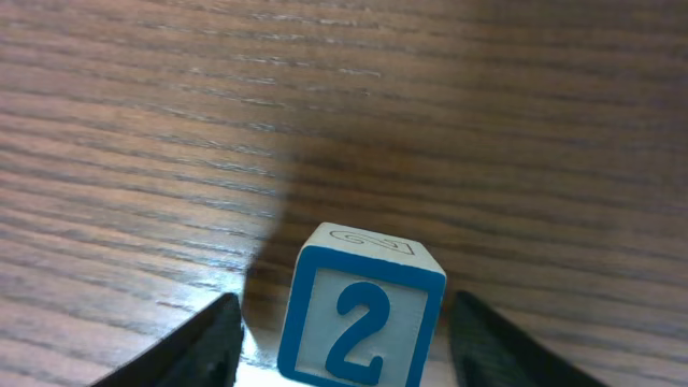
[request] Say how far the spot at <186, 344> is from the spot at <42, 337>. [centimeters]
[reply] I get 7.8 centimeters.
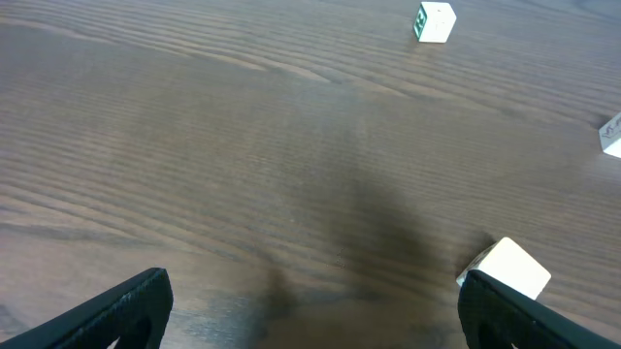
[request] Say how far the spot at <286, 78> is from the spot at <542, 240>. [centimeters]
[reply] I get 24.2 centimeters.
